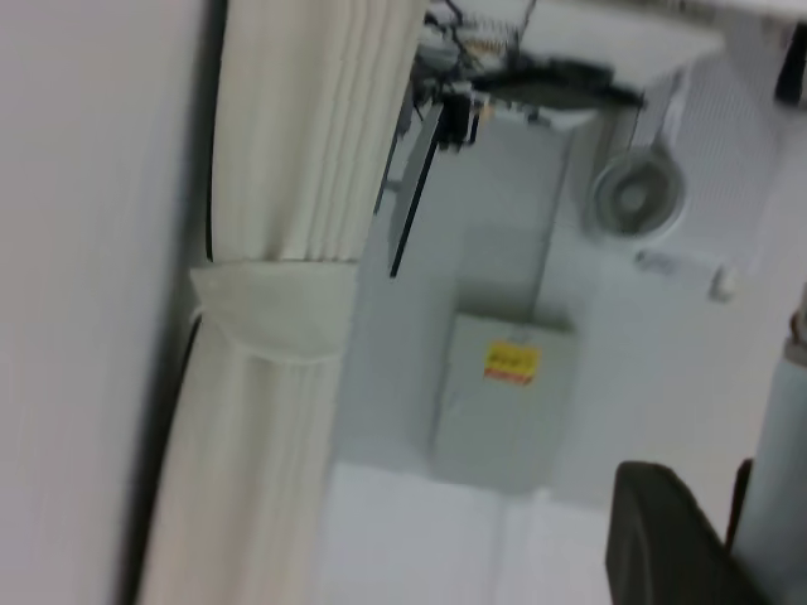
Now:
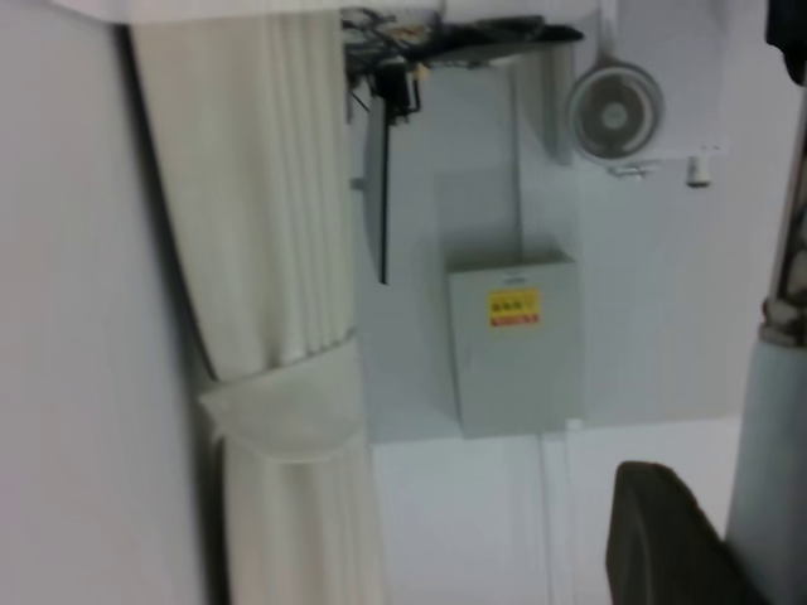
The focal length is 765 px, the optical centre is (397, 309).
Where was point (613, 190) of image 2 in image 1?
[635, 281]
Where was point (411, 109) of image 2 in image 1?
[465, 141]
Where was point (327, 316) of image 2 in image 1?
[334, 230]
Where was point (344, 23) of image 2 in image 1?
[428, 15]
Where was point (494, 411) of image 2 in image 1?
[463, 463]
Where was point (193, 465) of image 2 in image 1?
[166, 335]
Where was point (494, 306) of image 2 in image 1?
[493, 357]
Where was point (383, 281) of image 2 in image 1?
[394, 274]
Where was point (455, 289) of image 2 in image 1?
[460, 330]
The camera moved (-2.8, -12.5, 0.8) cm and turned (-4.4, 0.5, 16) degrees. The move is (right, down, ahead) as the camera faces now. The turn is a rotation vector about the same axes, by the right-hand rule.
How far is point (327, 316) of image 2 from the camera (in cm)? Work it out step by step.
In image 1: (334, 230)
Lens distortion: small
Corrected for the turn = (334, 230) rotated by (4.4, -0.5, -16) degrees = (299, 192)
Shift in y = 192 − 316 = -124 px
Pixels from centre = 192 − 309 = -117 px
Depth = (focal length × move down − pixels from centre × move ahead) / shift = (765 × (-12.5) − (-117) × 0.8) / (-124) = (-9562.5 − (-93.6)) / (-124) = -9468.9 / (-124) = 76.4 cm
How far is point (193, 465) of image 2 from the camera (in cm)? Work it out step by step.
In image 1: (166, 335)
Lens distortion: small
Corrected for the turn = (166, 335) rotated by (4.4, -0.5, -16) degrees = (167, 341)
Shift in y = 341 − 465 = -124 px
Pixels from centre = 341 − 309 = 32 px
Depth = (focal length × move down − pixels from centre × move ahead) / shift = (765 × (-12.5) − 32 × 0.8) / (-124) = (-9562.5 − 25.6) / (-124) = -9588.1 / (-124) = 77.3 cm
